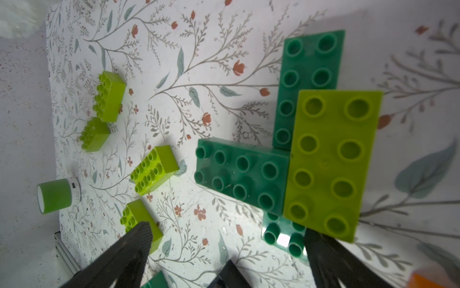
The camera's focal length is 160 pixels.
Question: Can you tell me the distance from the gripper's fingers to the lime green brick located at 336,116 in m? Digits only.
Answer: 0.080

